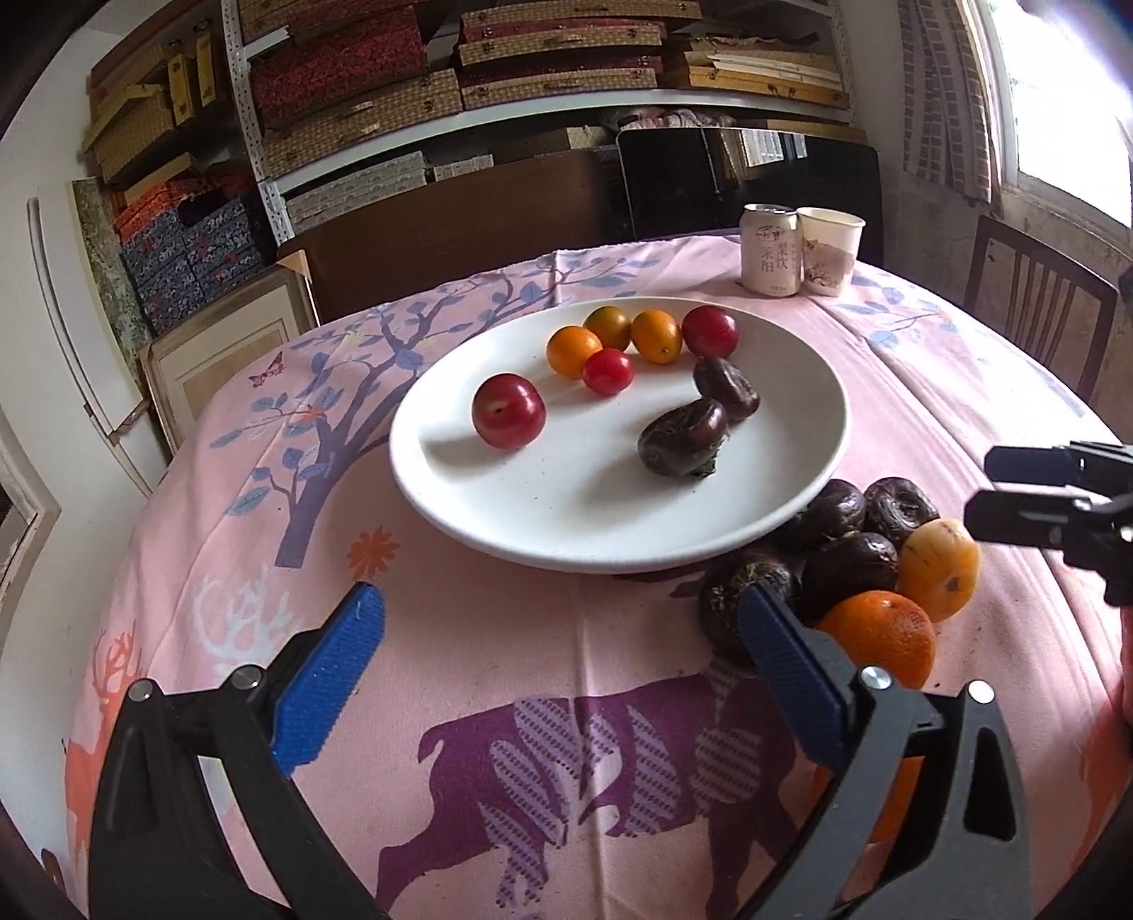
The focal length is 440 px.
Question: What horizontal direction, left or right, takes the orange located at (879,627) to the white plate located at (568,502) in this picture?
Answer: left

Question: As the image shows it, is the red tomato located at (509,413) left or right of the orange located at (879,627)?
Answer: left

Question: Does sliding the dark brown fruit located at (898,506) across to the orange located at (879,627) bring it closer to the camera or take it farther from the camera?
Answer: closer

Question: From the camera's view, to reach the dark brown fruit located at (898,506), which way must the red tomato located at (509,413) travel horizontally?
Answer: right

